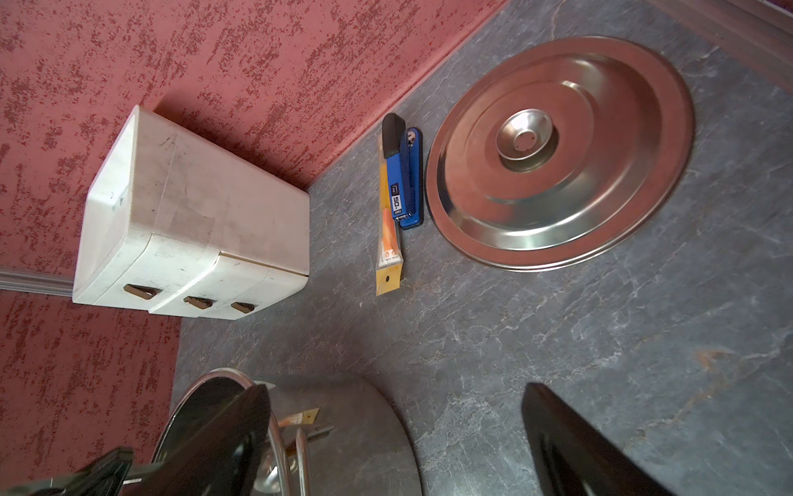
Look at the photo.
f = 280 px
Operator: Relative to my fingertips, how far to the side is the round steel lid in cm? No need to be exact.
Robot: Right: 17 centimeters.
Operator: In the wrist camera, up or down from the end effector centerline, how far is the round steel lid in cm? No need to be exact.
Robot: Up: 5 centimeters.
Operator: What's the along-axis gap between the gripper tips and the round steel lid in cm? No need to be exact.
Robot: 24 centimeters.
